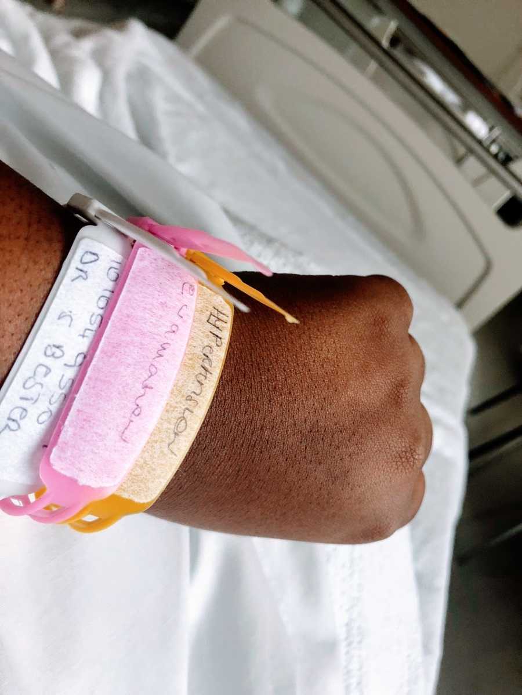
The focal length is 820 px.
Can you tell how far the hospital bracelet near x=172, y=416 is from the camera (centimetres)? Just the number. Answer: 21.8
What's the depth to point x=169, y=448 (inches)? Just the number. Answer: 8.6
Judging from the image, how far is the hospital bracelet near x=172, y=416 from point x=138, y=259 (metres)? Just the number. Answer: 0.043
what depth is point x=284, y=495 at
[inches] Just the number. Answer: 10.1
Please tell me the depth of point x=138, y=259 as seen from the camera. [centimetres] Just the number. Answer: 21.3
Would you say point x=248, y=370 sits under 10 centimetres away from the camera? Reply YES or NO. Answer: NO
